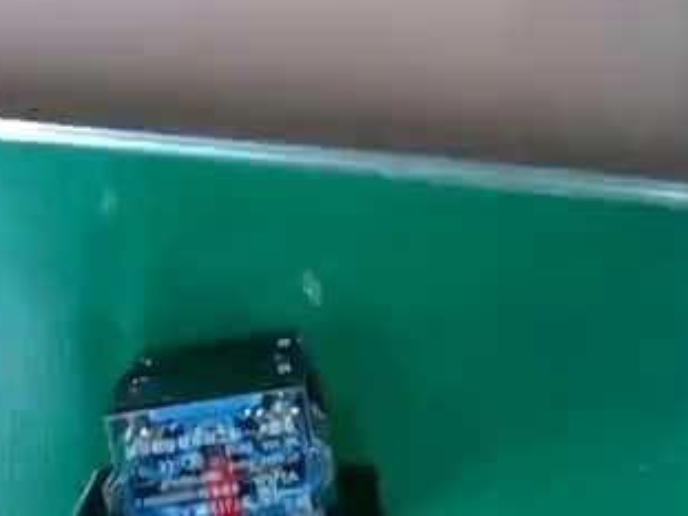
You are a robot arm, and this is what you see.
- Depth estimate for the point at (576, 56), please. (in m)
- 0.224 meters
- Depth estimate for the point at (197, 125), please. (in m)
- 0.223 meters
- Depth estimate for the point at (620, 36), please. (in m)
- 0.224 meters
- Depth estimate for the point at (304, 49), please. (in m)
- 0.220 meters
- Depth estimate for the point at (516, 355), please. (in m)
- 0.169 meters
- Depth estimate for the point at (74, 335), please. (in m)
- 0.163 meters
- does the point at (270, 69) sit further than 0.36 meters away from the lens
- nope
